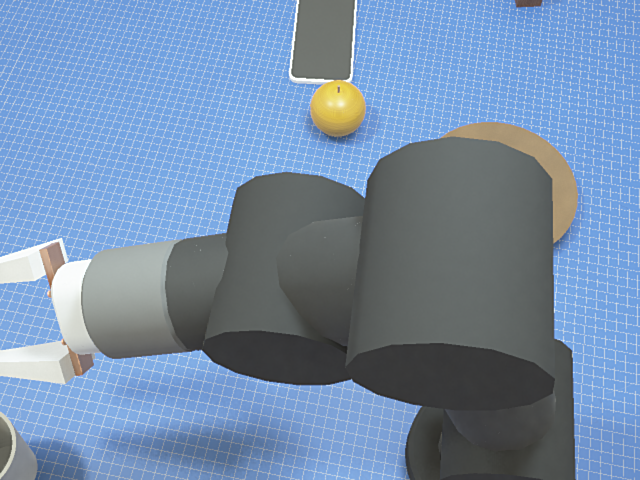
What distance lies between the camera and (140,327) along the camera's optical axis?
47.6 cm

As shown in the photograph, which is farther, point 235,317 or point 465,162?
point 235,317

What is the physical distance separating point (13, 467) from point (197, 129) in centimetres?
41.2

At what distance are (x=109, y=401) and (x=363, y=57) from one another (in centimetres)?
48.8

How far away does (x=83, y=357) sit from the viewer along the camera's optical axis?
0.533 meters

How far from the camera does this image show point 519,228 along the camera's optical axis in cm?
34.7

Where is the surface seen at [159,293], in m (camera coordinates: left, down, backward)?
(0.098, 0.033, -0.469)

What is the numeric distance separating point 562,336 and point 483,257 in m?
0.466

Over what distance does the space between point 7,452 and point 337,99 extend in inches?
18.68

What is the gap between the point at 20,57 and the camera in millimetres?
922

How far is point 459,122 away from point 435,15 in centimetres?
16.3

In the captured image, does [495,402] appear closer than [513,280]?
No

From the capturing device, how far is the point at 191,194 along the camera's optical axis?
83.4 cm

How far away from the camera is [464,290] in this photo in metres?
0.326

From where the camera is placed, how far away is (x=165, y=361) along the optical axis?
2.451 ft

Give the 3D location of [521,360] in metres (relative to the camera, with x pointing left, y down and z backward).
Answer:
(-0.084, 0.050, -0.321)

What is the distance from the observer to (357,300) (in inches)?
14.35

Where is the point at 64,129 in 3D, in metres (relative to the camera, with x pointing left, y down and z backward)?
(0.289, -0.125, -0.873)

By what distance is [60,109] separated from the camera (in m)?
0.886

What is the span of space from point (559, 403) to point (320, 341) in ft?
0.703

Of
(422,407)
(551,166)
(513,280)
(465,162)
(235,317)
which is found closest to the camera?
(513,280)

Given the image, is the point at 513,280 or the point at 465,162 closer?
the point at 513,280

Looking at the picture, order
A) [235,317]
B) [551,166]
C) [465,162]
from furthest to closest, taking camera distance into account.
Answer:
1. [551,166]
2. [235,317]
3. [465,162]
